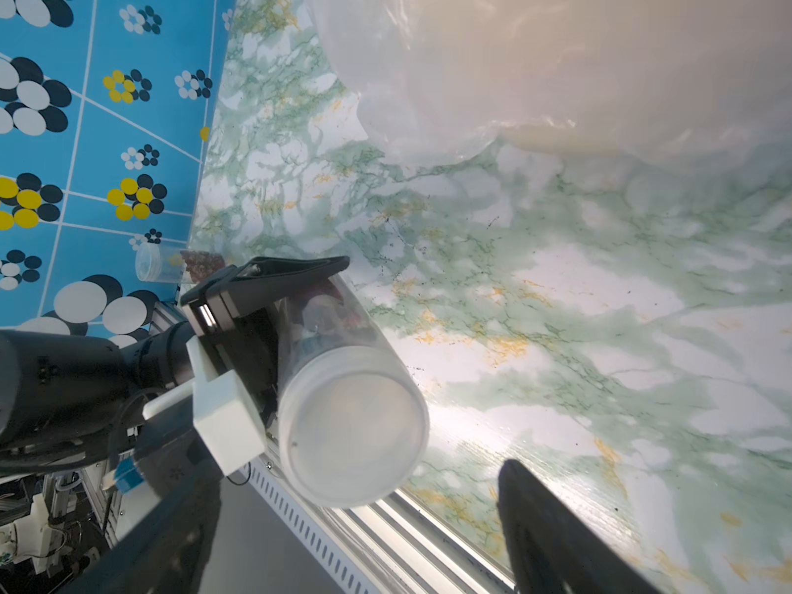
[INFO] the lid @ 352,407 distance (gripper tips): 2 cm
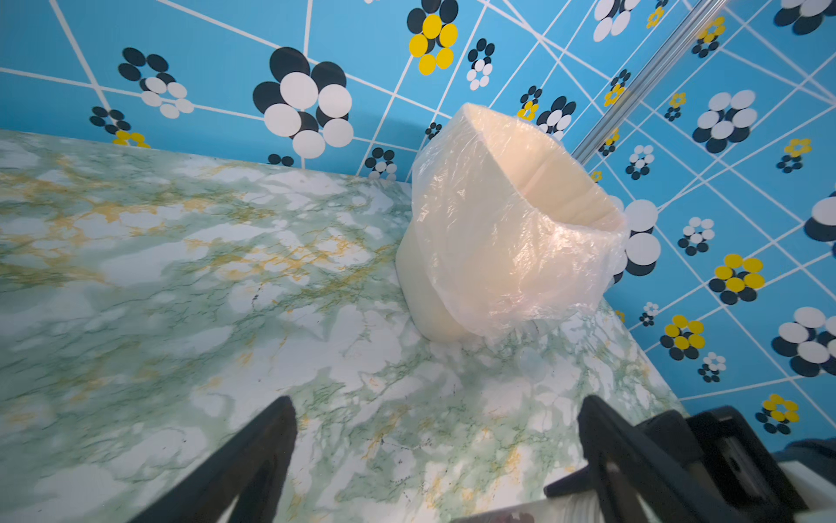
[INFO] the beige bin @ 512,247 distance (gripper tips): 19 cm
